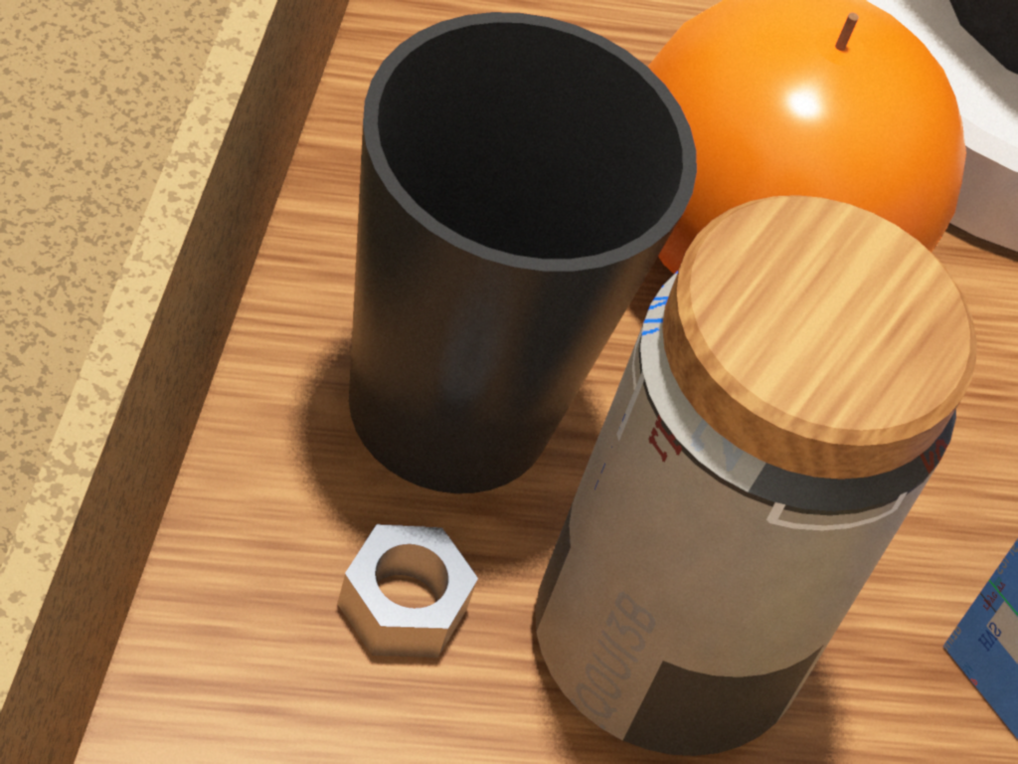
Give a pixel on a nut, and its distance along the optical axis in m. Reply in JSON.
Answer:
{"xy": [416, 561], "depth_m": 0.527}

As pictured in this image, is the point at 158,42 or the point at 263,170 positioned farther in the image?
the point at 158,42

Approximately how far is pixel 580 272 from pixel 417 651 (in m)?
0.102

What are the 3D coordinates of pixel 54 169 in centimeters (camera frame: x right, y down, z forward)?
(-11.2, -5.2, 57.7)

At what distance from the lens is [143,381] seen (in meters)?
0.423

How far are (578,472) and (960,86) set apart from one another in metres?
0.150

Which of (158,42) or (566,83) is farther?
(158,42)

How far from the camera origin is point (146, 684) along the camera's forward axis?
19.83 inches

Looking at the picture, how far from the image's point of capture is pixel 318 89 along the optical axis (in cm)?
61.3

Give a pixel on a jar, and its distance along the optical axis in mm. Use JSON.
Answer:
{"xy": [752, 471], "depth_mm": 431}

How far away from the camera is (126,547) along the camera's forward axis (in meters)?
0.473

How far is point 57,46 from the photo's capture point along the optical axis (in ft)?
1.968

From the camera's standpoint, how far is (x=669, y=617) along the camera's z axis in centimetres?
47.1

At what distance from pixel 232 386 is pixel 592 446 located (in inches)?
3.42

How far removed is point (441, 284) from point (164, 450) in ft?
0.229

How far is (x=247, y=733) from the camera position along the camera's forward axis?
502mm

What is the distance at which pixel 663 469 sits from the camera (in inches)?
17.45

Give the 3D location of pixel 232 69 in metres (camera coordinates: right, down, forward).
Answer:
(-0.053, -0.060, 0.449)

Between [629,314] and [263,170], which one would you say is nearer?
[263,170]
